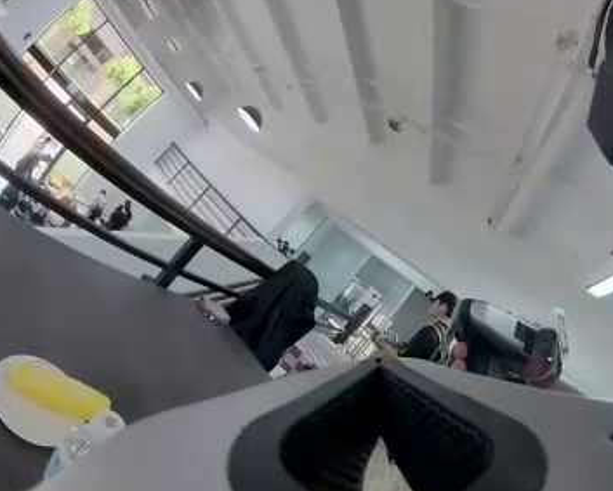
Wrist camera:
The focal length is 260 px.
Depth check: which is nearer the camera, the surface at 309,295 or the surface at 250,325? The closer one is the surface at 250,325.
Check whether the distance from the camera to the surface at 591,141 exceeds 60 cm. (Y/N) Y
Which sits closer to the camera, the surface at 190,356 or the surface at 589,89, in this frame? The surface at 190,356 is the nearer one.
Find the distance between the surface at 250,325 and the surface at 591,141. Estimated: 243.3 cm.
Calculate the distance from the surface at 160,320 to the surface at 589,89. ~227.1 cm
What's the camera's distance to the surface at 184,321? Depth: 66.8 cm.
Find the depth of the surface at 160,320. Approximately 59.6 cm.
